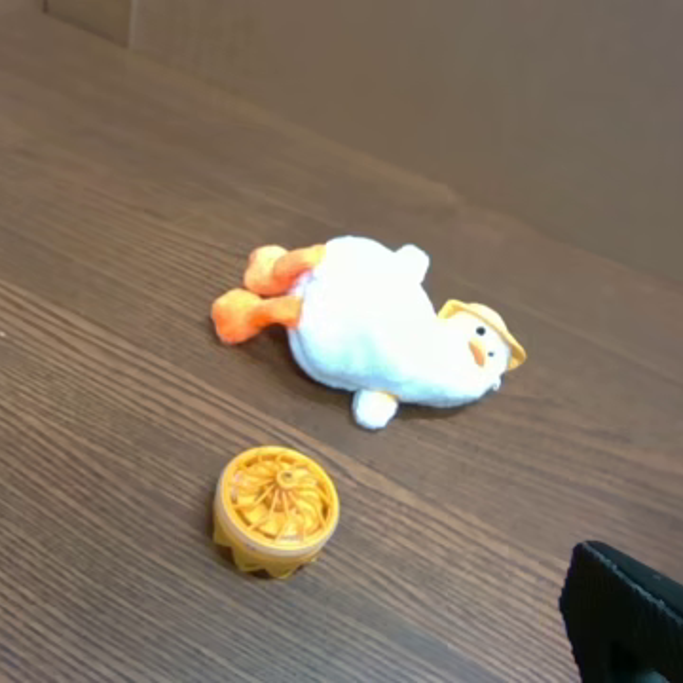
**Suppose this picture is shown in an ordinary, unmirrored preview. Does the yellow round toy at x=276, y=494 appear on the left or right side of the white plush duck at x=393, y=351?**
left

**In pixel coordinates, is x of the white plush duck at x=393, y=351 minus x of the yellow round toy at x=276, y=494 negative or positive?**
positive

